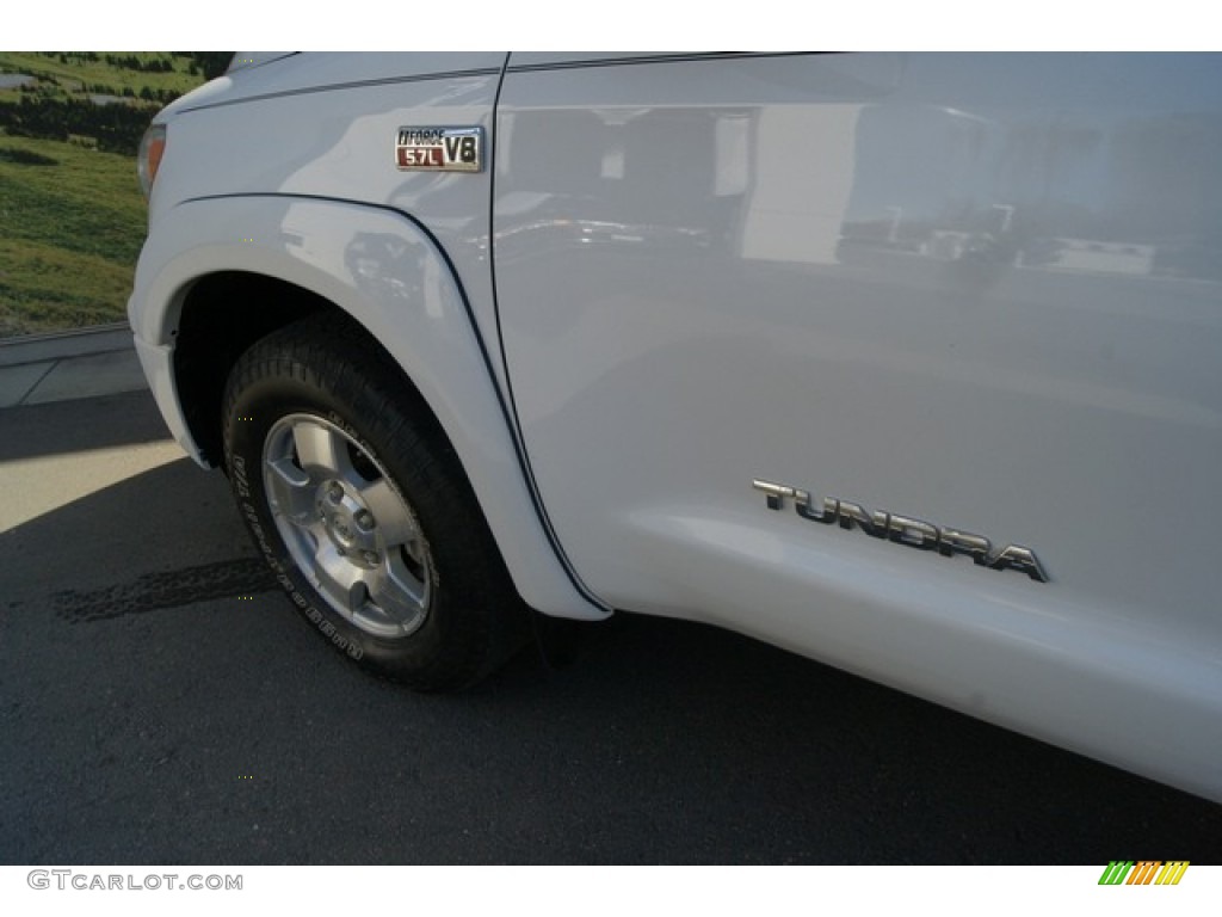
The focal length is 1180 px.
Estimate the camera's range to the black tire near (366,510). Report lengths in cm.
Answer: That's 203 centimeters.
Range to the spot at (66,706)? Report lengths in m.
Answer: Maybe 2.23 meters.
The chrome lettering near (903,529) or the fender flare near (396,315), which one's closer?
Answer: The chrome lettering, by the look of it.
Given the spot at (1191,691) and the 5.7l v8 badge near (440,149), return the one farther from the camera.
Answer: The 5.7l v8 badge near (440,149) sits farther back.
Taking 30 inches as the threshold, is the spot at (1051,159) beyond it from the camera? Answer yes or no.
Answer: yes
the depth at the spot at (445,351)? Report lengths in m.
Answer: About 1.69 meters.
